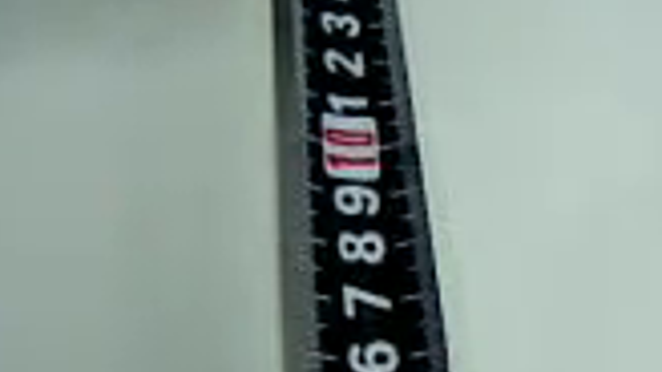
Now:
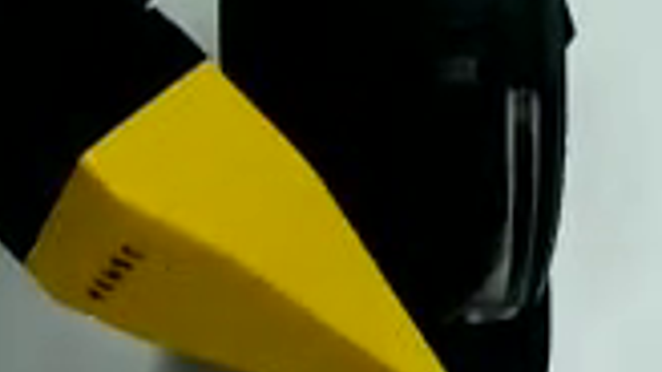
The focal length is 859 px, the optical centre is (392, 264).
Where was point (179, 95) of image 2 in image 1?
out of view
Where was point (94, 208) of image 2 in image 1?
out of view
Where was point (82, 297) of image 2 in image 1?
out of view
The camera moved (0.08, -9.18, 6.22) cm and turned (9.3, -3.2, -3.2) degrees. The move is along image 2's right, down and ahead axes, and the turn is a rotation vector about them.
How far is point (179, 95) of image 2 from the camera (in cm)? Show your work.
Same point in image 1: out of view, so can't triangulate
Estimated depth ≈ 9.0 cm
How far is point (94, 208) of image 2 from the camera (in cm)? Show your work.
Same point in image 1: out of view, so can't triangulate
Estimated depth ≈ 8.6 cm
